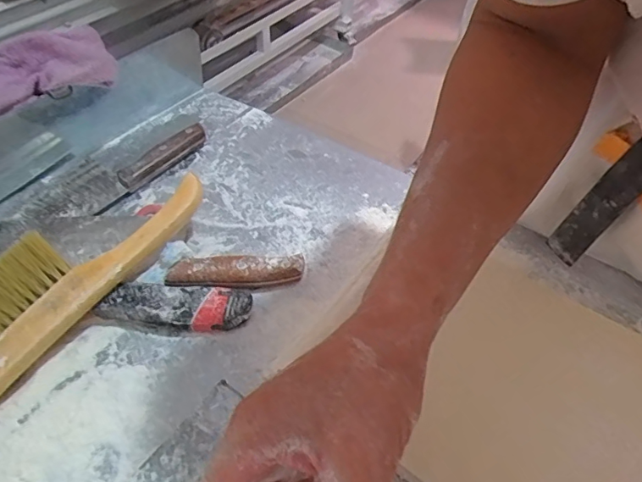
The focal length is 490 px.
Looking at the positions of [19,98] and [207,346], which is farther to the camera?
[19,98]

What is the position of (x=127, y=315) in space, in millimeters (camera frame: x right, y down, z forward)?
(-164, 63, 411)

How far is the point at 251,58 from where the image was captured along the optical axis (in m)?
2.205

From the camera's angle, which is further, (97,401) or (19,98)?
(19,98)

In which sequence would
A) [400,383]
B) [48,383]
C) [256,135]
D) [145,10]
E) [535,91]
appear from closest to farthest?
[400,383]
[535,91]
[48,383]
[256,135]
[145,10]

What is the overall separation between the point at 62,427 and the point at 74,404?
18mm

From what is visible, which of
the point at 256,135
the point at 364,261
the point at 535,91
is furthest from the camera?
the point at 256,135

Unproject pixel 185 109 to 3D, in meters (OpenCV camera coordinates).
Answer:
(-0.188, -0.182, 0.666)

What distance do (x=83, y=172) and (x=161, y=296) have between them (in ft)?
0.721

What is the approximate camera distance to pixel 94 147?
58.1cm

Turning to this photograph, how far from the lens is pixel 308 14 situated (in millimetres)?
2480

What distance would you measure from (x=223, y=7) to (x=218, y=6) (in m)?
0.042

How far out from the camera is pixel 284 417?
227 millimetres

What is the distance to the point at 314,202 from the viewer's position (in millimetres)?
542

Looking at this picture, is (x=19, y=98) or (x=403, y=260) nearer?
(x=403, y=260)

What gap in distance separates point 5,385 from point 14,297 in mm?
70

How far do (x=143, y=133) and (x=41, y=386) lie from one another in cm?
34.5

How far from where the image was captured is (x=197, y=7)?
2.117 metres

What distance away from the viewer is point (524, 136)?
30.3 centimetres

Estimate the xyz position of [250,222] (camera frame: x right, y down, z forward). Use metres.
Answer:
(-0.075, -0.020, 0.515)

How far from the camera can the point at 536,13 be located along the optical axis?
1.027 feet

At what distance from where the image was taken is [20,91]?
0.485 metres

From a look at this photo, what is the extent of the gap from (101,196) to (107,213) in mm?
27
